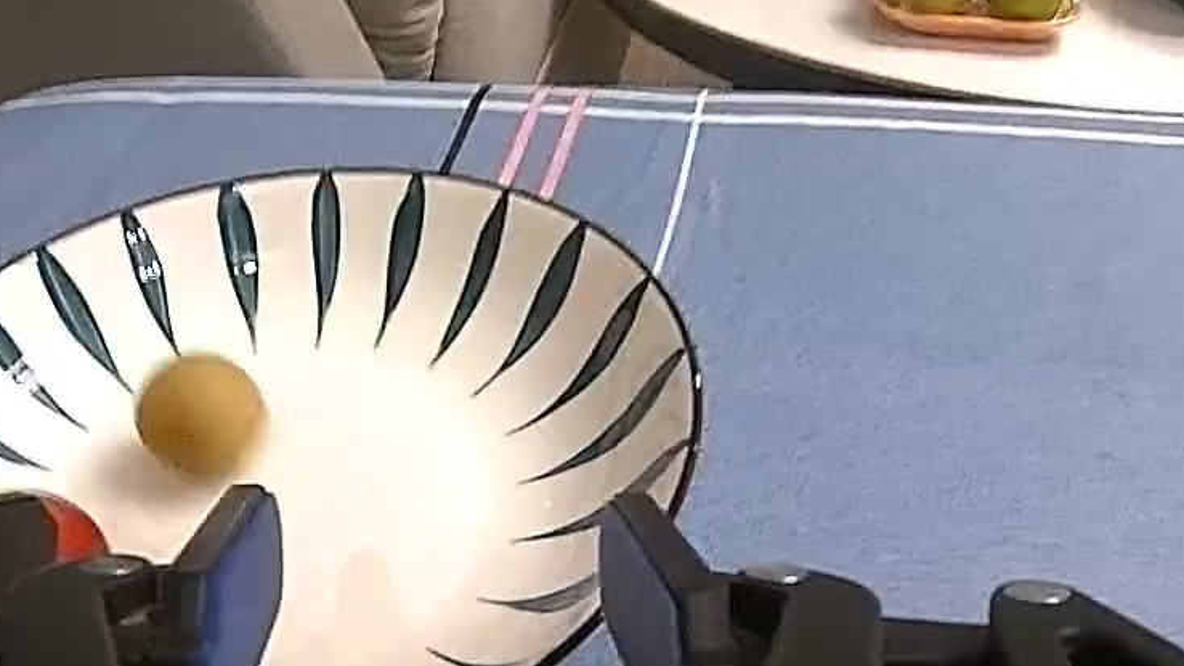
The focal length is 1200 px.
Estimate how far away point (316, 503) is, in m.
0.249
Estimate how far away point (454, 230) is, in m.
0.291
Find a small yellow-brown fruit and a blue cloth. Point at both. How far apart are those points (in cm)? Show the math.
Small yellow-brown fruit: at (196, 419), depth ≈ 25.3 cm
Blue cloth: at (1147, 320), depth ≈ 25.7 cm
Difference across the image ≈ 22.8 cm
Depth difference = 25.7 − 25.3 = 0.4 cm
Distance = √(difference across the image² + depth difference²) = √(22.8² + 0.4²) = 22.8 cm
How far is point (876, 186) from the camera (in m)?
0.324
